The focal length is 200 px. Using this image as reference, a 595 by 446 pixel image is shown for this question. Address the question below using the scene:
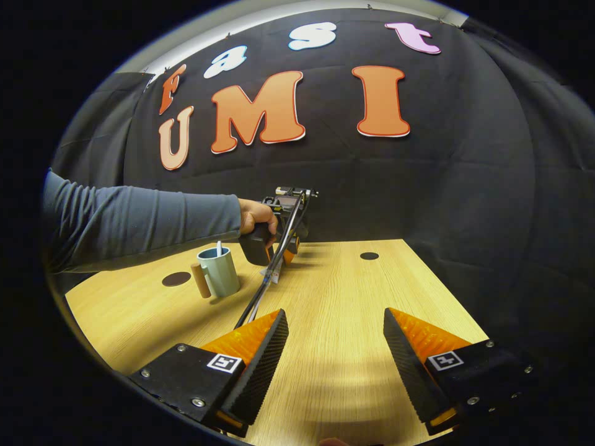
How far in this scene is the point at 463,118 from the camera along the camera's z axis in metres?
0.36

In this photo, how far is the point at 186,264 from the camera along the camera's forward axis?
593mm

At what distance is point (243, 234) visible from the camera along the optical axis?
1.122ft

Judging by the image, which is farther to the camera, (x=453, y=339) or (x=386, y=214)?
(x=386, y=214)

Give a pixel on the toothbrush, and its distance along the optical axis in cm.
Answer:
[219, 248], 43.2 cm

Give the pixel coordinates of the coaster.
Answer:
[176, 279]

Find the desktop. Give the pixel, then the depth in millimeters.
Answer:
(336, 297), 352 millimeters

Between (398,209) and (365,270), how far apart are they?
0.889ft

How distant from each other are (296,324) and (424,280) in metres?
0.29

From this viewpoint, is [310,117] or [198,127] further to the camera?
[198,127]

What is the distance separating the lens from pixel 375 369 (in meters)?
0.16

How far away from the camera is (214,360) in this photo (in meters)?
0.07

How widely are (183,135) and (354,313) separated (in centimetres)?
94.9

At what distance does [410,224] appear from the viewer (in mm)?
578

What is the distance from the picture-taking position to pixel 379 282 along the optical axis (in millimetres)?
380

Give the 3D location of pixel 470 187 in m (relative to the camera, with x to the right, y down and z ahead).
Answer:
(0.506, -0.130, 0.415)

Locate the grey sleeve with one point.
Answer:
[138, 217]

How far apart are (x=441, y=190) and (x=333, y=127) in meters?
0.40

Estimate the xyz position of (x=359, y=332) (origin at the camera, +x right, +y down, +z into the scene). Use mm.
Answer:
(84, 186, 241)

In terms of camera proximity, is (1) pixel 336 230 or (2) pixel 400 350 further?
(1) pixel 336 230

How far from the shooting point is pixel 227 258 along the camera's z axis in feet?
1.30
